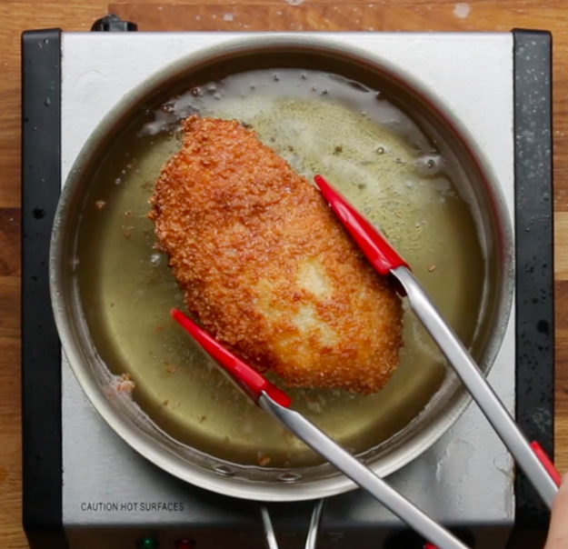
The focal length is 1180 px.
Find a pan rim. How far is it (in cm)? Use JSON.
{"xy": [60, 269], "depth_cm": 63.8}
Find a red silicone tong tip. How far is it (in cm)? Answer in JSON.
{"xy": [233, 364], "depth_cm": 63.3}
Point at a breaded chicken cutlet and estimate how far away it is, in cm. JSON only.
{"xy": [272, 264], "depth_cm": 63.2}
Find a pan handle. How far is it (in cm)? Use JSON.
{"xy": [311, 529], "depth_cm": 64.1}
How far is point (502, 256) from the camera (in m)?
0.638
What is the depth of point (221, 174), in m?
0.641
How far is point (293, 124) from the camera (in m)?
0.684
